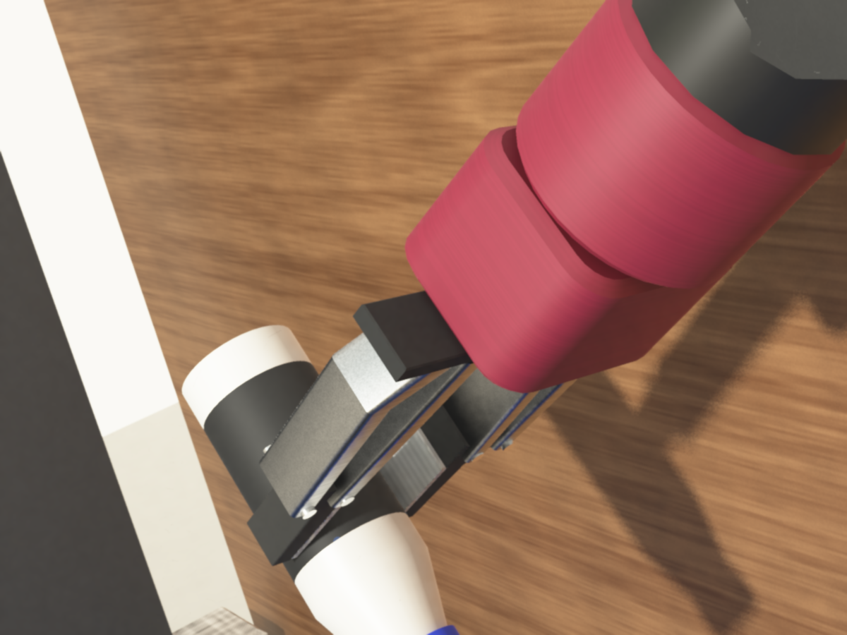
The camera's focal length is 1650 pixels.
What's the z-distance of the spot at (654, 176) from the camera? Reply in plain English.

The depth is 38.7 cm.

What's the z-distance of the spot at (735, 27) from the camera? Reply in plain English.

The depth is 36.3 cm.

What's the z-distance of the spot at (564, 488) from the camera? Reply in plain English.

The depth is 74.1 cm.

